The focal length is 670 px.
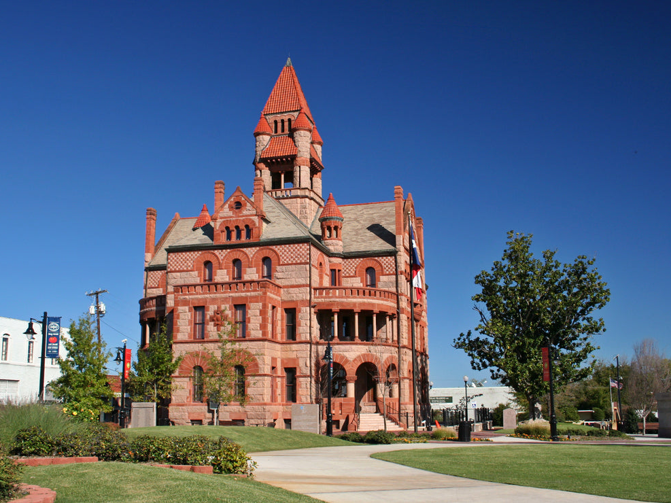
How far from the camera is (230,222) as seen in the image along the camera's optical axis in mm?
50318

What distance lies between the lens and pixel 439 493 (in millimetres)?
14810

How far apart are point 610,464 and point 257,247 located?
32969 millimetres

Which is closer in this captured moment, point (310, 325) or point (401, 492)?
point (401, 492)

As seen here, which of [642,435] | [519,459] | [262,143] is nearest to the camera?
[519,459]

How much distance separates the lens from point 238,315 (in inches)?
1796

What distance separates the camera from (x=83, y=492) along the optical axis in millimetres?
12107

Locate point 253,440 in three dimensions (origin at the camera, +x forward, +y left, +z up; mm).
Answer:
(29017, 3554, -8248)

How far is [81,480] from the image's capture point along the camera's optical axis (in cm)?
1316

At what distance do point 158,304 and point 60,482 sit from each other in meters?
42.3

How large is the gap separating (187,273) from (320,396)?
13.9m

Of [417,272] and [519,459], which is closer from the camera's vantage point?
[519,459]

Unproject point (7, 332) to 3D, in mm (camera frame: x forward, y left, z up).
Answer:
(58977, 28966, -7180)

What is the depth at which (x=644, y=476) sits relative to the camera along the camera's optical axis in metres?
17.6

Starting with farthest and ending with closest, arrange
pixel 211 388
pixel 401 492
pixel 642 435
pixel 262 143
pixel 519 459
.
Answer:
pixel 262 143, pixel 642 435, pixel 211 388, pixel 519 459, pixel 401 492

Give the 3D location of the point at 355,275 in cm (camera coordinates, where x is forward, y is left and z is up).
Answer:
(5268, -156, -191)

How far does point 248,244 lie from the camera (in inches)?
1941

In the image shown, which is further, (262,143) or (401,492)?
(262,143)

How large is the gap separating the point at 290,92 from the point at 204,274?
71.2ft

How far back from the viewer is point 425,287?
6240 cm

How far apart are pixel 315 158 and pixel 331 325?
18232 mm

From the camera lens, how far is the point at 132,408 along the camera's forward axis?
1483 inches

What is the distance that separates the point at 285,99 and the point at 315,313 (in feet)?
77.3
